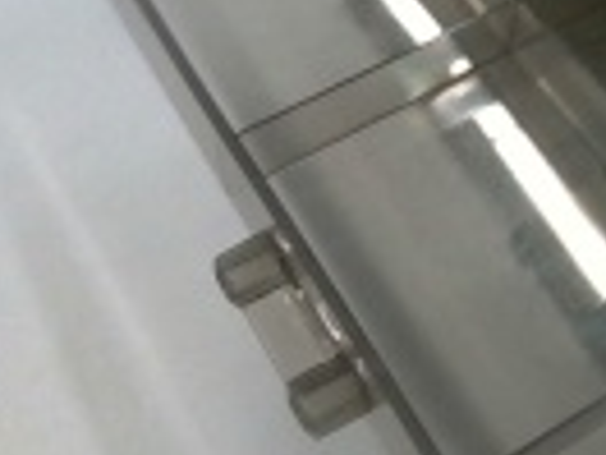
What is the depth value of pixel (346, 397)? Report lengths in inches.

6.1 in.

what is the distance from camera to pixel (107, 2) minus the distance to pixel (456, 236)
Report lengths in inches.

1.6 in.

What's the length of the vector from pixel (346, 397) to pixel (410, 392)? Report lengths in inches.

3.6 in.

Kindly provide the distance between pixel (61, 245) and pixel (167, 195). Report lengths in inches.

1.2 in.

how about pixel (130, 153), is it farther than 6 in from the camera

Yes.

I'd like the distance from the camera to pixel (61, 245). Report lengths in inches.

10.4 in.

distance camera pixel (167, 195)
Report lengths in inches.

10.7 in.

